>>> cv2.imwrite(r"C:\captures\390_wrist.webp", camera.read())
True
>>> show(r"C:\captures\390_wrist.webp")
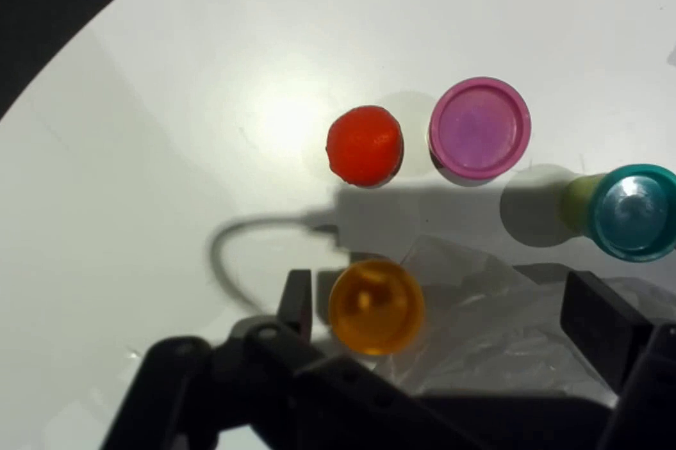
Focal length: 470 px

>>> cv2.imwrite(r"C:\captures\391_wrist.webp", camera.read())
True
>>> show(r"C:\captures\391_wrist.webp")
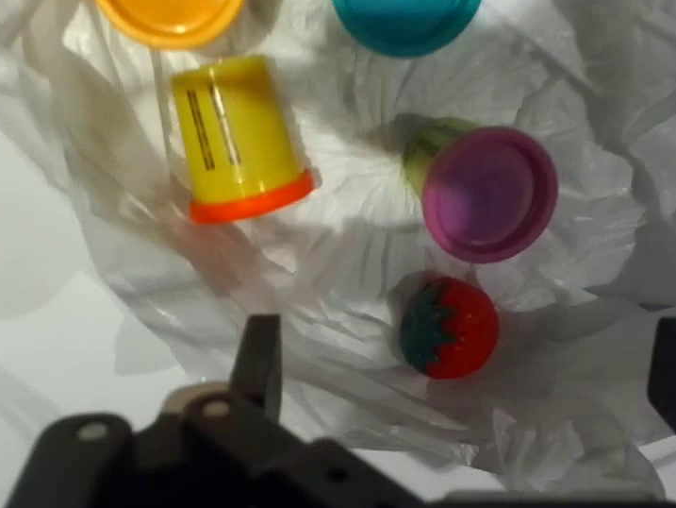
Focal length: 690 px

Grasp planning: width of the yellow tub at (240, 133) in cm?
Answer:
4.0
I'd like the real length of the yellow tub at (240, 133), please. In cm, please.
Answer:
5.8
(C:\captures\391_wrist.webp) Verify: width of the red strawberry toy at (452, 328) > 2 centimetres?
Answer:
Yep
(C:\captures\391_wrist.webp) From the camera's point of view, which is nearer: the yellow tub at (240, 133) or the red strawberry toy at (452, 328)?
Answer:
yellow tub
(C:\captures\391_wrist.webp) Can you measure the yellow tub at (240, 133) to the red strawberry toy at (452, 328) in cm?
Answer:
12.2
